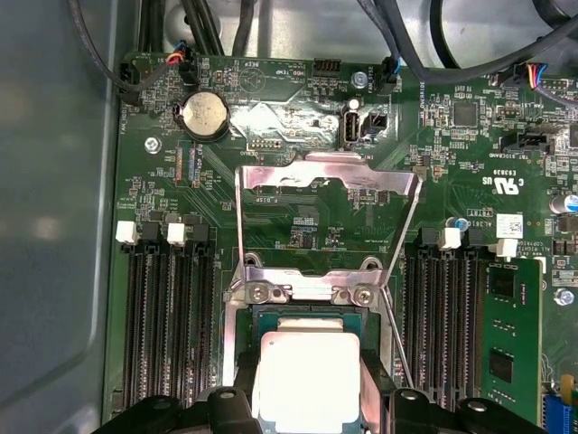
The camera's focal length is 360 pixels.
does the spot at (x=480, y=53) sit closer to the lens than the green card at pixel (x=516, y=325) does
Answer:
no
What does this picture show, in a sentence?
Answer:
It shows a close view of a computer motherboard with an open processor socket, seen from above a black gripper.
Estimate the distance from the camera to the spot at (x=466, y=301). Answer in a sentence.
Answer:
In camera coordinates, the spot at (x=466, y=301) has a depth of 16.1 cm.
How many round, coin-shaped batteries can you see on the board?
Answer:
Just one.
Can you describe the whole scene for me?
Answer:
A green circuit board sits inside a grey metal case, with black cables running along the top. In the middle, an open metal frame stands above a bright, shiny processor, with rows of dark memory slots on both sides. Black gripper parts reach in from the bottom edge.
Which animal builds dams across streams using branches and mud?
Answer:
Beavers build dams out of branches and mud.
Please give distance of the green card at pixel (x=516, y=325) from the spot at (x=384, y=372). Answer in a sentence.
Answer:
The spot at (x=384, y=372) lies at a distance from the green card at pixel (x=516, y=325) of about 5.8 cm.
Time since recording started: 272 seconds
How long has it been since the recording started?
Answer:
It has been 272 seconds since the recording started.
